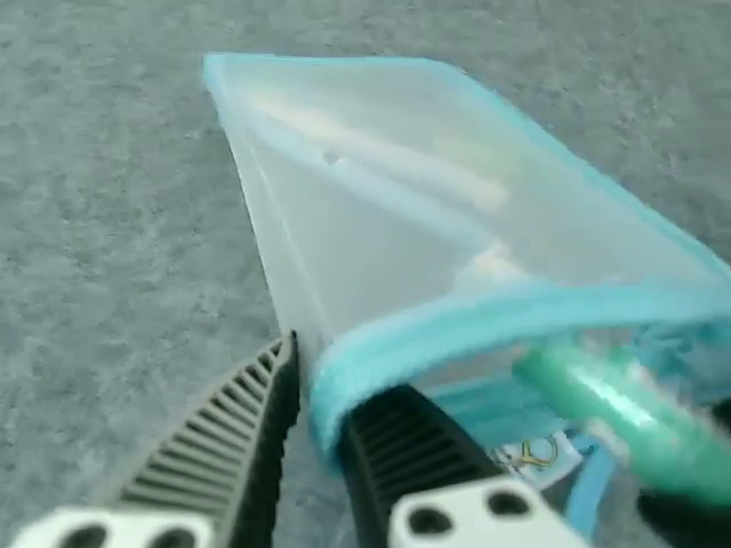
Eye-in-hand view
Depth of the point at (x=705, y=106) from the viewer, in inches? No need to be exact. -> 12
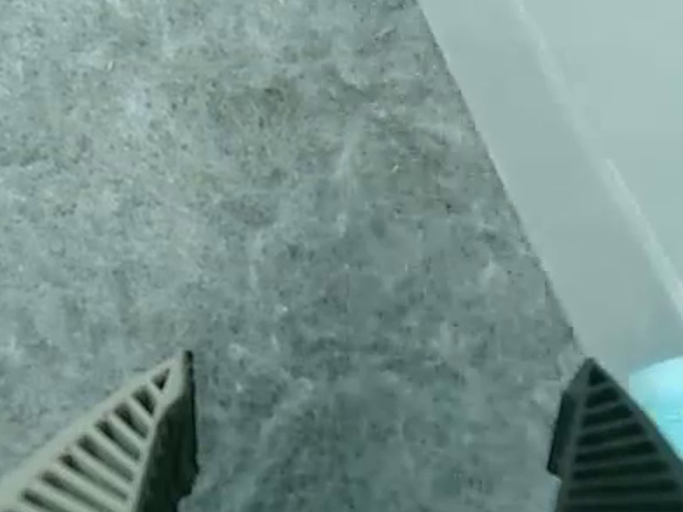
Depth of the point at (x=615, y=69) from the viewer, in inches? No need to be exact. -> 8
